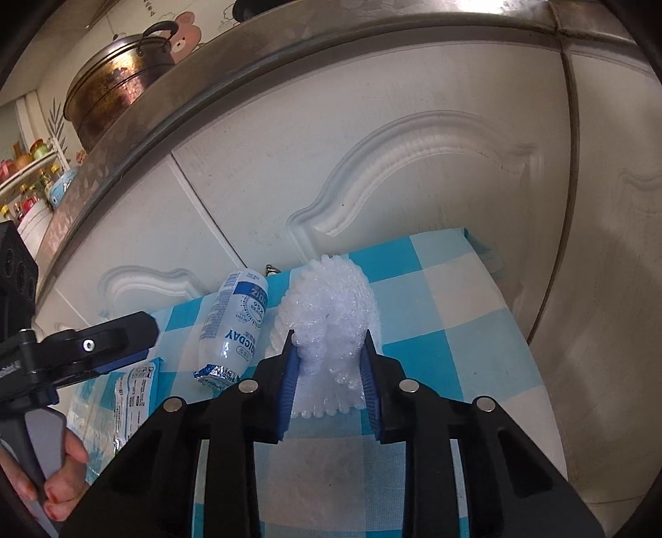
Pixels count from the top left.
* **the spot at pixel column 483, row 222 distance from viewpoint:** 237 mm
* **farther from viewpoint the spot at pixel column 269, row 257 vs the checkered tablecloth at column 455, row 331:** the spot at pixel column 269, row 257
* **range offset the spot at pixel column 499, row 217 behind the spot at pixel column 260, row 410:** 166 mm
* **front-most of the spot at pixel column 327, row 143, the spot at pixel column 336, row 65:** the spot at pixel column 336, row 65
* **the spot at pixel column 118, row 300 distance from viewpoint:** 285 mm
* **straight-line distance the spot at pixel column 336, row 65 to the checkered tablecloth at column 455, row 331:** 203 mm
